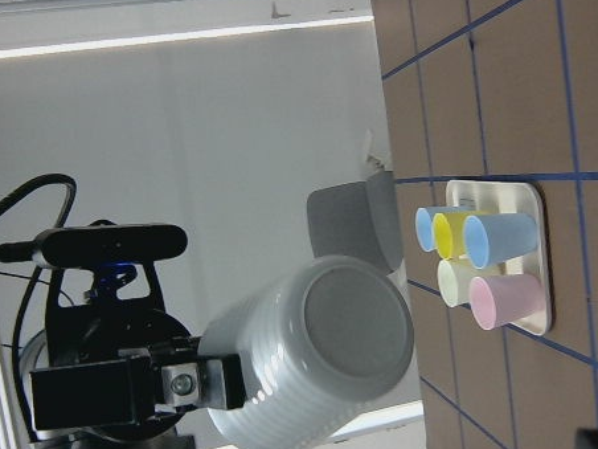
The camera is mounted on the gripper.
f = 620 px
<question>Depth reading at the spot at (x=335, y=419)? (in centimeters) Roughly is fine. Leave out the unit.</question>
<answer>30</answer>
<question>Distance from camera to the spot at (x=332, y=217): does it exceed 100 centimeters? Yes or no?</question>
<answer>yes</answer>
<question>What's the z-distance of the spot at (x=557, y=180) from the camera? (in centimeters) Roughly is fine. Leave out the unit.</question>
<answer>78</answer>
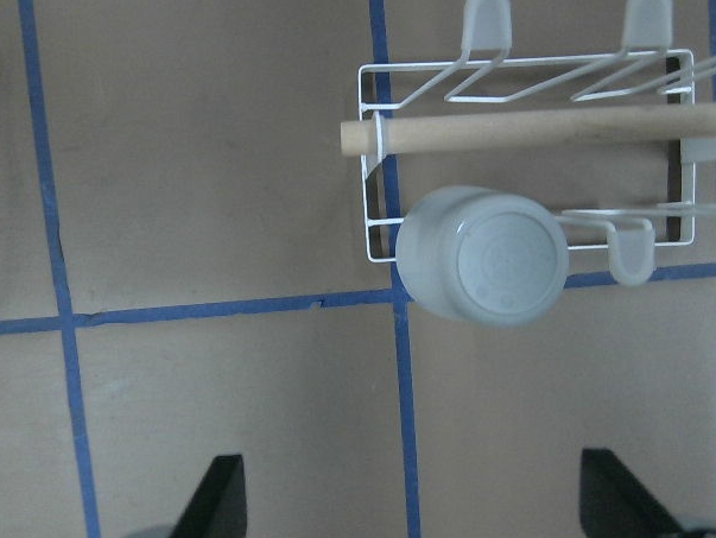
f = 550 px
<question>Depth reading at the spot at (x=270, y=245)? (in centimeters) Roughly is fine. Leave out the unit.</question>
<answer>39</answer>
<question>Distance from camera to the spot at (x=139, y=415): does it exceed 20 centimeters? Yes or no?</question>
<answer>yes</answer>
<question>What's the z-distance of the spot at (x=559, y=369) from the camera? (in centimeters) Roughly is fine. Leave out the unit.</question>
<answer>40</answer>
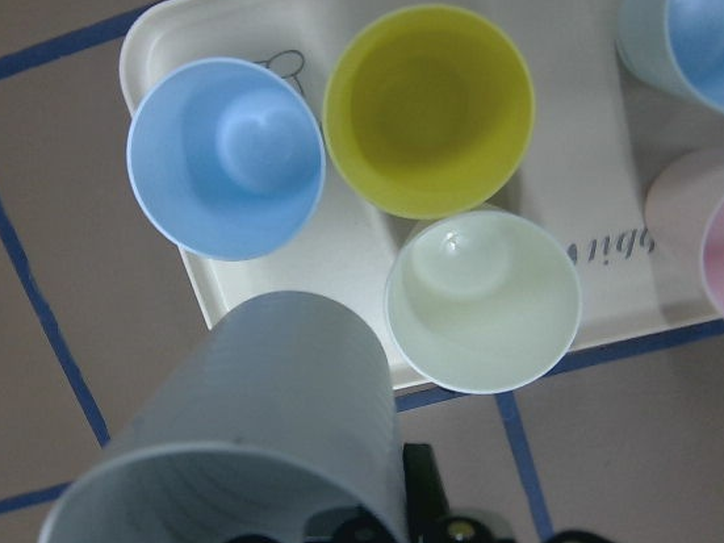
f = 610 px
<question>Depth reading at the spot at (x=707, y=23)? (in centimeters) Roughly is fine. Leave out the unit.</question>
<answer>27</answer>
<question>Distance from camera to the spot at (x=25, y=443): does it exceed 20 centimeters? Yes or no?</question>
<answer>yes</answer>
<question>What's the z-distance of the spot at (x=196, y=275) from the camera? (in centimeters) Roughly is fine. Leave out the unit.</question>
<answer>32</answer>
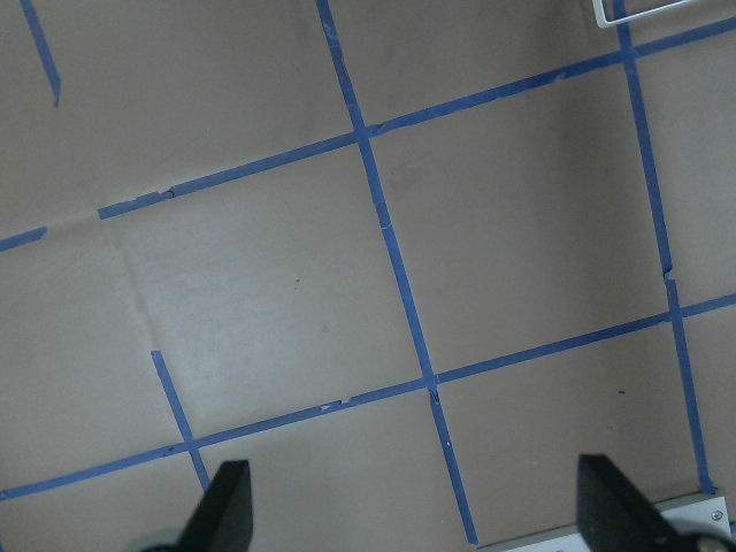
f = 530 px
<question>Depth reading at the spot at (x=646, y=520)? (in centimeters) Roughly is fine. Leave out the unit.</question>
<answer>11</answer>
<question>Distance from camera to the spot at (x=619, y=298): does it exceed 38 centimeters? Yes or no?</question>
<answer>yes</answer>
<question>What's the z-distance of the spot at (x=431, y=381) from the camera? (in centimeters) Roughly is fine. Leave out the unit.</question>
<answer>52</answer>
